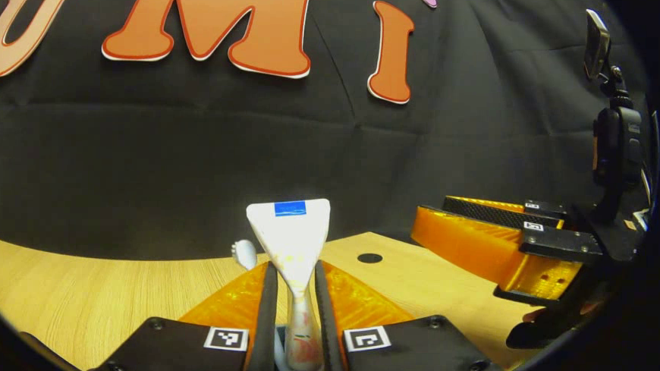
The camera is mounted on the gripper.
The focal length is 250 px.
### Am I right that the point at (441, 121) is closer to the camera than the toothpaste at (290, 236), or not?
no

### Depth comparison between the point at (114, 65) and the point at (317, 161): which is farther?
the point at (317, 161)

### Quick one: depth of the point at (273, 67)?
around 38.6 cm

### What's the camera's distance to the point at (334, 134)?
around 50.8 cm

